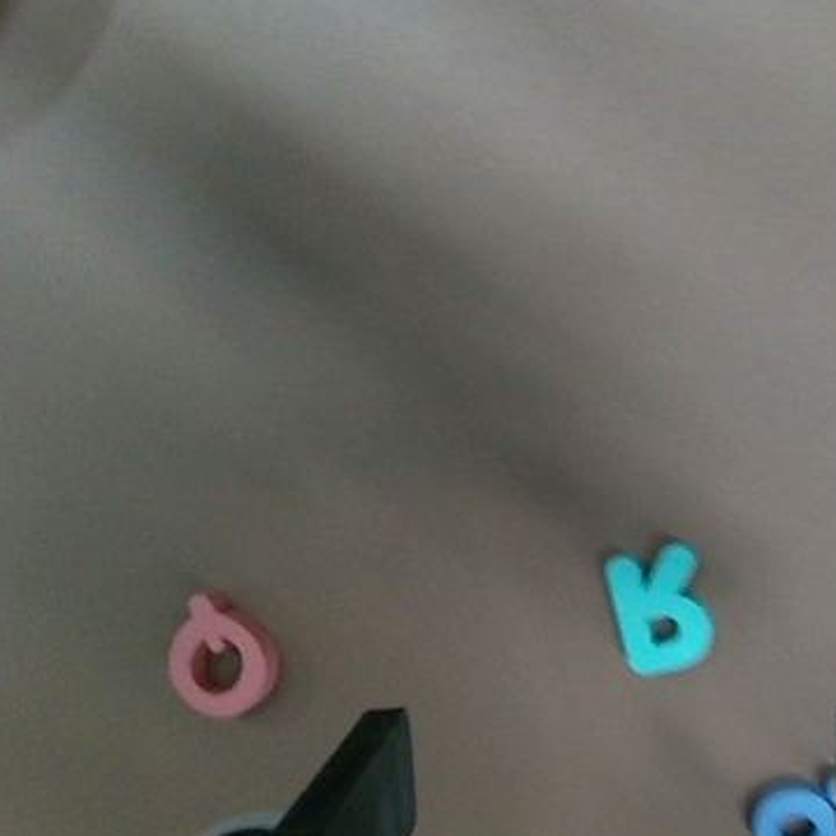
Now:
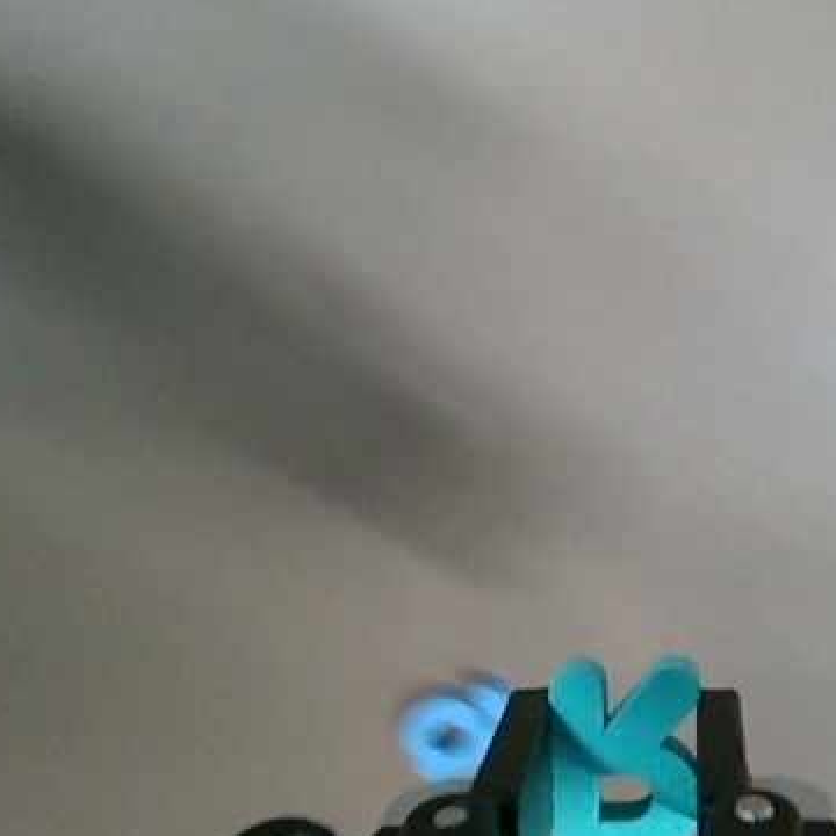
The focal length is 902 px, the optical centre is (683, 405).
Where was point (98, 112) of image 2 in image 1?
[523, 211]
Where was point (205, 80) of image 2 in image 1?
[618, 181]
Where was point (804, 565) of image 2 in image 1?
out of view
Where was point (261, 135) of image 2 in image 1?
[664, 229]
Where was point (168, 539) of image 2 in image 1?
[545, 609]
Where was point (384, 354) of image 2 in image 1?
[765, 435]
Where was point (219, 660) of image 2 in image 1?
[581, 734]
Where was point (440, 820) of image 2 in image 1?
on the gripper
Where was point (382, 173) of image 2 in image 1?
[774, 262]
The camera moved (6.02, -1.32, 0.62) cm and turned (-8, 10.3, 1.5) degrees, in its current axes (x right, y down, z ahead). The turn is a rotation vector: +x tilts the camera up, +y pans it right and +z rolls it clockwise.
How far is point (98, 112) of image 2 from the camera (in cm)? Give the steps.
Match in image 1: (523, 211)
Lens distortion: small
Corrected for the turn = (523, 211) rotated by (8, -10.3, -1.5) degrees = (330, 67)
Shift in x = 330 − 98 = 232 px
Pixels from centre = 330 − 683 = -353 px
Depth = (focal length × move right − pixels from centre × move ahead) / shift = (902 × 6.02 − (-353) × 0.62) / 232 = (5430.04 − (-218.86)) / 232 = 5648.9 / 232 = 24.3 cm
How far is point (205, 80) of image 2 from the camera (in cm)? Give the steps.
Match in image 1: (618, 181)
Lens distortion: small
Corrected for the turn = (618, 181) rotated by (8, -10.3, -1.5) degrees = (435, 36)
Shift in x = 435 − 205 = 230 px
Pixels from centre = 435 − 683 = -248 px
Depth = (focal length × move right − pixels from centre × move ahead) / shift = (902 × 6.02 − (-248) × 0.62) / 230 = (5430.04 − (-153.76)) / 230 = 5583.8 / 230 = 24.3 cm
